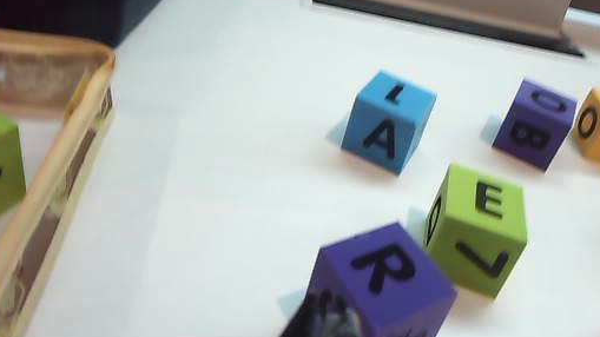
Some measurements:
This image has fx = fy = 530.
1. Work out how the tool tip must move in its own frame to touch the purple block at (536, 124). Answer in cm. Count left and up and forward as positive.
(-14.1, -15.4, 31.9)
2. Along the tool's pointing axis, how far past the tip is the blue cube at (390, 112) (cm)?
26.9
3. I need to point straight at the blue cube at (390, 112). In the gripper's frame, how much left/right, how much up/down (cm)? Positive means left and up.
(-1.8, -11.4)
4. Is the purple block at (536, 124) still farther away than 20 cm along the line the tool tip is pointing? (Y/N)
Y.
